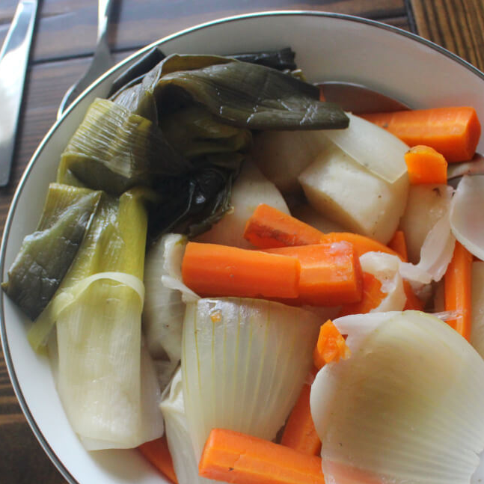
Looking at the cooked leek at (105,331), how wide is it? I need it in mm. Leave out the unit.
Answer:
43
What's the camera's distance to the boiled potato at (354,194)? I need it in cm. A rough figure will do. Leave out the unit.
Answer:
33
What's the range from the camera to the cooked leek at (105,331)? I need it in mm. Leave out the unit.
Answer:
310
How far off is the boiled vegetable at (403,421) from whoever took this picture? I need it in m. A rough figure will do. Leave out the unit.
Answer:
0.30
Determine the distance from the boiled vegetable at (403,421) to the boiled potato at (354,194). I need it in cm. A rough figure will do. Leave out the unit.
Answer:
10
